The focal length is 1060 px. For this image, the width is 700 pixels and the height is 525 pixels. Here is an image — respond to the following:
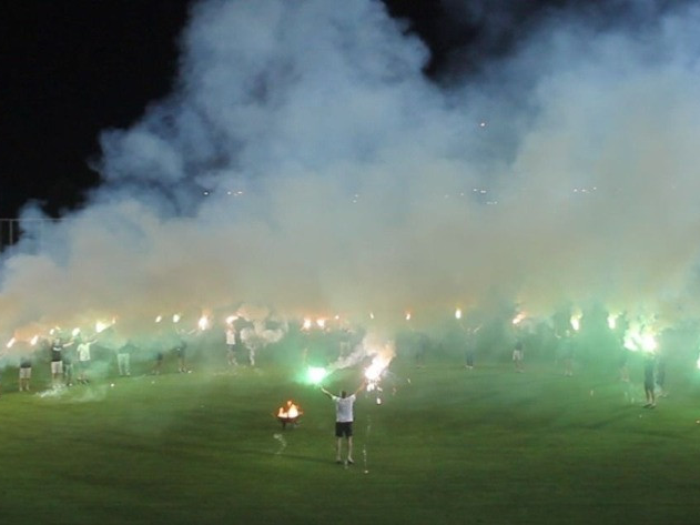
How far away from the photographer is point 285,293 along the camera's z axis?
33.2m

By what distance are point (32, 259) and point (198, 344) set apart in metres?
10.8

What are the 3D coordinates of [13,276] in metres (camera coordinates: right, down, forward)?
(-8.64, 0.37, 27.14)

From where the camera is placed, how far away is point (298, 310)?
1349 inches

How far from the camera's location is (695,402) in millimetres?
23404

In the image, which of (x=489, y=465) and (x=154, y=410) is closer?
(x=489, y=465)

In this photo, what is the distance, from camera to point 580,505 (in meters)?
13.6

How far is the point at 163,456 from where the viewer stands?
16.9 metres

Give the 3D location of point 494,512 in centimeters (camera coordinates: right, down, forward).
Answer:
(181, 313, 1328)

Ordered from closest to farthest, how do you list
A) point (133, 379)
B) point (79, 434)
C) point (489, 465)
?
point (489, 465) → point (79, 434) → point (133, 379)

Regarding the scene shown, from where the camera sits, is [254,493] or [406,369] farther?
[406,369]

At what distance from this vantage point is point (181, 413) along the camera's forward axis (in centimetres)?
2184

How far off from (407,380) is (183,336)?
7.62 meters

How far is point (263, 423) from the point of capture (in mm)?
20350

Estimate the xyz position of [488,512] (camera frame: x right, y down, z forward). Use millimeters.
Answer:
(1739, 3131, 13284)

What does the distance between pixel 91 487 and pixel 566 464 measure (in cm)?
705

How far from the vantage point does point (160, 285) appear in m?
31.4

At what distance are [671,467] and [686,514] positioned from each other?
2.81m

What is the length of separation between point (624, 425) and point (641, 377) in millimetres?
8230

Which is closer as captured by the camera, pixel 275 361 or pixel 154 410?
pixel 154 410

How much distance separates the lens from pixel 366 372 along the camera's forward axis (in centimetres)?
2480

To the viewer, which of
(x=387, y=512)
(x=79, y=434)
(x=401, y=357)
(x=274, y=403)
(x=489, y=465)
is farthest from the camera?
(x=401, y=357)

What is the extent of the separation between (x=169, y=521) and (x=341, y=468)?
12.4 ft
